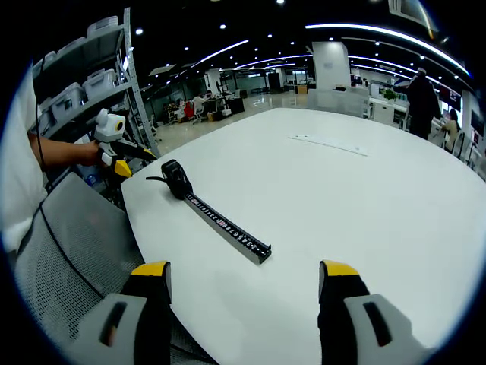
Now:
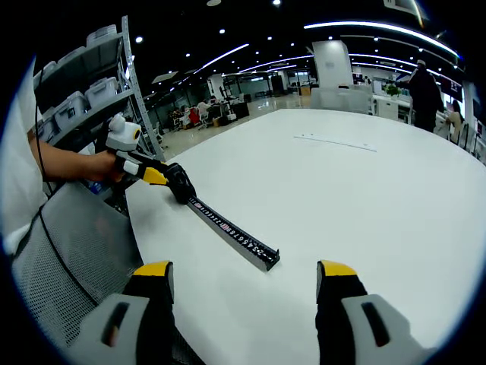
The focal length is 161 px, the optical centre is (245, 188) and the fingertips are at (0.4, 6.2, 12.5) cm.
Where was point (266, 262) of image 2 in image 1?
[259, 256]
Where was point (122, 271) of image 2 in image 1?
[121, 265]
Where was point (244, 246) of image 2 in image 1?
[239, 241]
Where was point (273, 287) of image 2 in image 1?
[266, 279]
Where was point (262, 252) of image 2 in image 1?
[255, 247]
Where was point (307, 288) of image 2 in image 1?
[300, 281]
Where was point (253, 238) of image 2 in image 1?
[247, 234]
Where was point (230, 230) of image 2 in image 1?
[226, 226]
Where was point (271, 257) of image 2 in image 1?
[264, 252]
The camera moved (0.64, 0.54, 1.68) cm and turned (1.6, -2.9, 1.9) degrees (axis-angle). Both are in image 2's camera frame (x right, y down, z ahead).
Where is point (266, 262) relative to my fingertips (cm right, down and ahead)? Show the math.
In image 1: (259, 256)
Lens distortion: small
With the camera's turn undone = (259, 256) rotated by (-1.6, 2.9, -1.9) degrees = (270, 261)
Shift in x = 270 - 266 = 4 px, too small to triangulate
Estimated depth: about 18.2 cm
Right of the camera: about 2.6 cm
Down from the camera: about 9.1 cm
Offset = (right, down, depth) - fingertips = (2.6, 9.1, 18.2) - (0.4, 6.2, 12.5) = (2.2, 2.9, 5.7) cm
Is that point where the fingertips would close? no
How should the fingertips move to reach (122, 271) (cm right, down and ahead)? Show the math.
In image 1: (121, 265)
Lens distortion: too large to triangulate
Estimated depth: about 18.8 cm
Right of the camera: about -21.2 cm
Down from the camera: about 14.3 cm
Offset = (right, down, depth) - fingertips = (-21.2, 14.3, 18.8) - (0.4, 6.2, 12.5) = (-21.6, 8.1, 6.3) cm
Is that point where the fingertips would close? no
